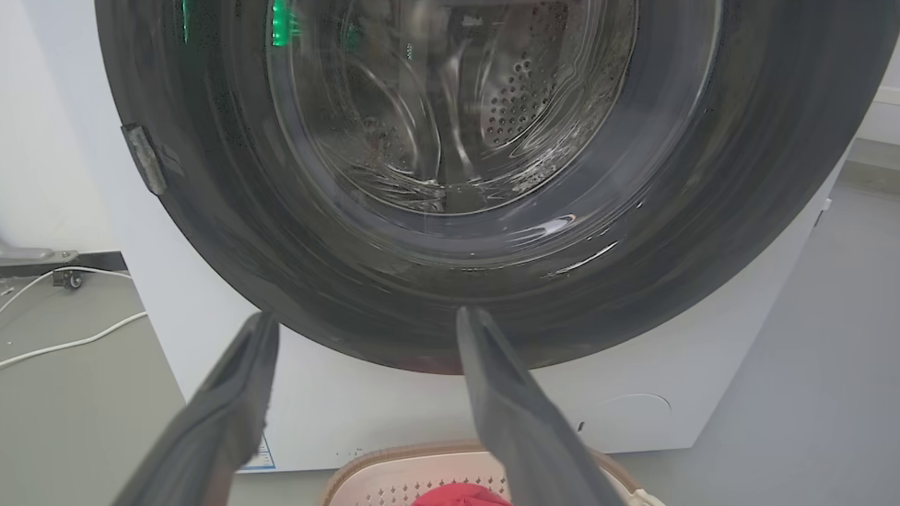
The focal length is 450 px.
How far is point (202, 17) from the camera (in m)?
0.271
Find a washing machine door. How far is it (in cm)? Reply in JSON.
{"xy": [393, 285], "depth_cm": 37.8}
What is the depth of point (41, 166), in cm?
92.1
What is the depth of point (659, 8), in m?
0.309
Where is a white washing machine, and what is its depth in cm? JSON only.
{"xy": [374, 406], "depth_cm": 49.9}
